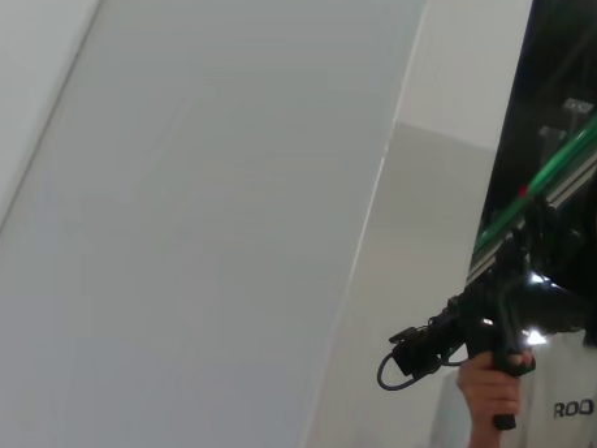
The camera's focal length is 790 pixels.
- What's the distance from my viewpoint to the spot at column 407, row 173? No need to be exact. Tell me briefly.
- Somewhere near 2087 mm.
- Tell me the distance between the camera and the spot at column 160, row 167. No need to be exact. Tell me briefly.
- Roughly 927 mm from the viewpoint.
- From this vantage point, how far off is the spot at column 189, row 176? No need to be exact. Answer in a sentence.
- I'd estimate 925 mm.
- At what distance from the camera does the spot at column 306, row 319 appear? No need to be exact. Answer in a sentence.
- It's roughly 884 mm from the lens.
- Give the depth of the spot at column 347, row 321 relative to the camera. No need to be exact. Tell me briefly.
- Estimated at 1982 mm.
